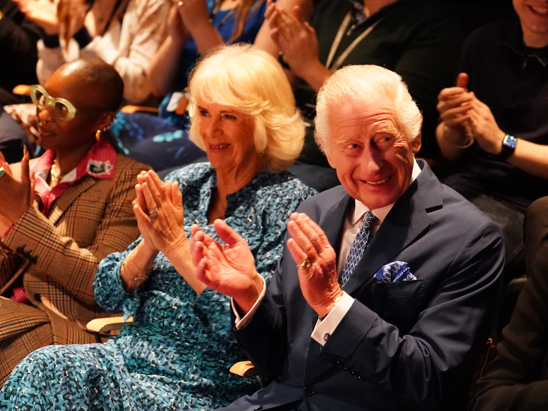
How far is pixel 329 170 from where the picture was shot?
5866mm

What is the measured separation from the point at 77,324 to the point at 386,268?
214 centimetres

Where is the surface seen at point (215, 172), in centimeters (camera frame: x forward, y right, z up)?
(500, -21, 12)

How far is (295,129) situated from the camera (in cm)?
495

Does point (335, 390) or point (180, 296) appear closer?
point (335, 390)

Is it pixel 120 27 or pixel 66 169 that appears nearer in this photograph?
pixel 66 169

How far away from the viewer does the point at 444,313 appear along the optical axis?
3.32 metres

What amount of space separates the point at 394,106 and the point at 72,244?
1.89m

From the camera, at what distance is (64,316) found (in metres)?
5.33

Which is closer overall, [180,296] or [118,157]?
[180,296]

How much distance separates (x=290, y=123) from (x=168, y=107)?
78.5 inches

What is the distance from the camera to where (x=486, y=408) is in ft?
11.2

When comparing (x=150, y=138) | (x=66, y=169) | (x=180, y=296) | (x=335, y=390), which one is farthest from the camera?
(x=150, y=138)

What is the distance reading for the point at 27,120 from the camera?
271 inches

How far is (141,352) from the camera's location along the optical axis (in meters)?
4.48

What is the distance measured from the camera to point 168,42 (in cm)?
727

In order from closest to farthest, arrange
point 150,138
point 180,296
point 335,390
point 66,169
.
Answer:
1. point 335,390
2. point 180,296
3. point 66,169
4. point 150,138

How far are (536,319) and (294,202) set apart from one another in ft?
4.20

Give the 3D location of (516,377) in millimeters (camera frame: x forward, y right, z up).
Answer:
(3488, 625, -444)

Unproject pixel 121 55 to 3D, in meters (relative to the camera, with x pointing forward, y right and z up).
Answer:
(7.59, -0.85, 0.84)

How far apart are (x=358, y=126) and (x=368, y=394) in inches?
27.8

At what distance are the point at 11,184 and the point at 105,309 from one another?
67 centimetres

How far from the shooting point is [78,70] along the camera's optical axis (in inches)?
221
